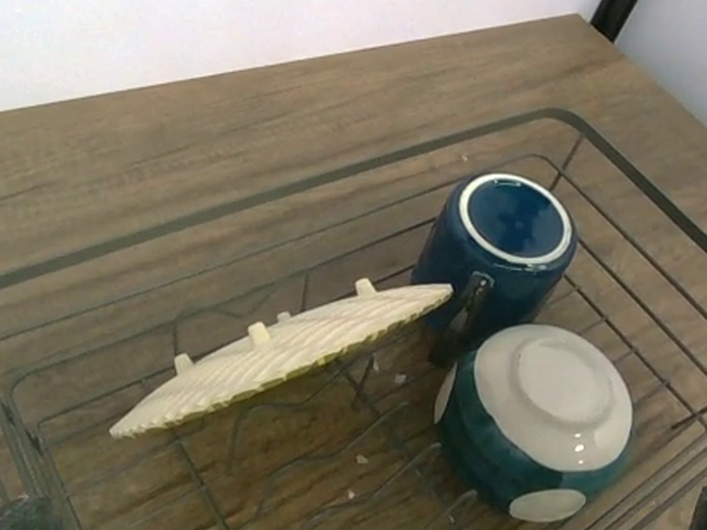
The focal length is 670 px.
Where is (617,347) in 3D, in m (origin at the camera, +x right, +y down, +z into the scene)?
(0.197, 0.062, 0.493)

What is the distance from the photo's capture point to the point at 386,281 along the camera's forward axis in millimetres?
491

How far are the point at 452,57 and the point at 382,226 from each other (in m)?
0.263

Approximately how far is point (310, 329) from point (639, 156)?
0.488 m

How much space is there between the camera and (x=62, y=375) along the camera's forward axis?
397 millimetres

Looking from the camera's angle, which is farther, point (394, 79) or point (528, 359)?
point (394, 79)

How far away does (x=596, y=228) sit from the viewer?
0.572 m

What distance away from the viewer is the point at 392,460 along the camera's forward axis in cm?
40.2

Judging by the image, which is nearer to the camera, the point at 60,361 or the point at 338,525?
the point at 338,525

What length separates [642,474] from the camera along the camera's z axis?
429mm

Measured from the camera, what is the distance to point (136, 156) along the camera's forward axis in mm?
520

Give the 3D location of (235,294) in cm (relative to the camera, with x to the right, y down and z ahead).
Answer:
(-8.0, 2.1, 45.9)

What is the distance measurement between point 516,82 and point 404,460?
1.442 feet

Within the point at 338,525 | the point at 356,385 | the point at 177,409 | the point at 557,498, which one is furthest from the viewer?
the point at 356,385

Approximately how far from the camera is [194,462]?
37.9cm

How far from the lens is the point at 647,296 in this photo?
53.2cm

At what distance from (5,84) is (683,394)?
1.808 feet

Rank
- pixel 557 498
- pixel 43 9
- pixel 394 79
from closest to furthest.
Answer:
pixel 557 498
pixel 43 9
pixel 394 79

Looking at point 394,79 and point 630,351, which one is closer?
point 630,351

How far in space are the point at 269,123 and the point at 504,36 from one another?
0.319 metres

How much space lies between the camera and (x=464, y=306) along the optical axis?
15.58 inches

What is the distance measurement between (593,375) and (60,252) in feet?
1.136

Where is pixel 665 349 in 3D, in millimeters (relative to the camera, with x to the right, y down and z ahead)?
(237, 65, 500)
